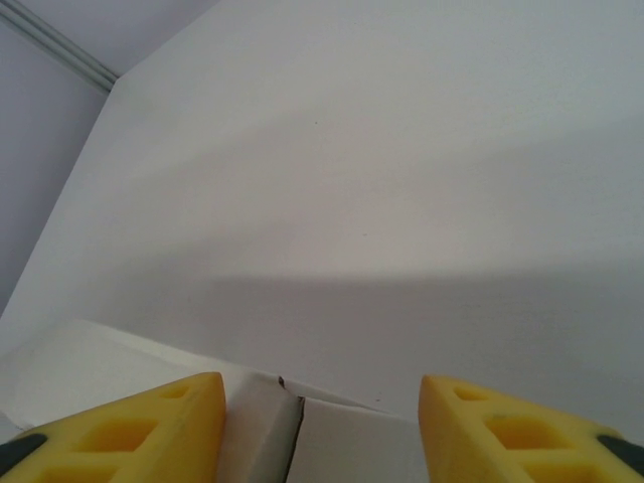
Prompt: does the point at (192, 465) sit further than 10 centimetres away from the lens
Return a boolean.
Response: False

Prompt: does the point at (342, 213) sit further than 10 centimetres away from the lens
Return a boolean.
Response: True

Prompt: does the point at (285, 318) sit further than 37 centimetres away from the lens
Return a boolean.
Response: False

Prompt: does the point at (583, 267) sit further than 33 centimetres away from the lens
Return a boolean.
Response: False

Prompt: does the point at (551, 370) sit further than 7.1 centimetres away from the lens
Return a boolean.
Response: True

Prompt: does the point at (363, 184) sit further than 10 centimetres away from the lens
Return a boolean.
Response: True

